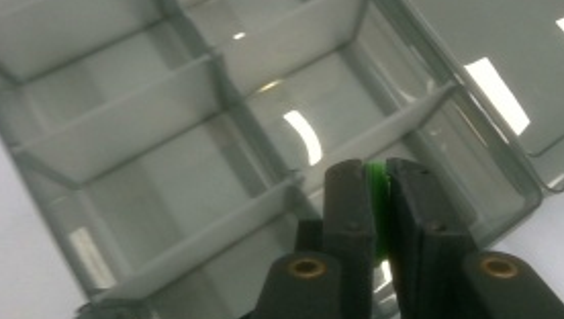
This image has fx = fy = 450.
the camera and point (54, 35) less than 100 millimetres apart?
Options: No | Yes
No
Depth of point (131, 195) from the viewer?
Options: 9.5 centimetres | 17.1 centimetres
17.1 centimetres
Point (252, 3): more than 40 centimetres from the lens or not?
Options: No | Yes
No
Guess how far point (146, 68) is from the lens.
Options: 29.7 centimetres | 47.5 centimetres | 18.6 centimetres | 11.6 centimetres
18.6 centimetres
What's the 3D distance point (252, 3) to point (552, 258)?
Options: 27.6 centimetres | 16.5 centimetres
16.5 centimetres
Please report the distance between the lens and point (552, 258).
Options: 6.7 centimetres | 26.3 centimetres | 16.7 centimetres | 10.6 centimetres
16.7 centimetres
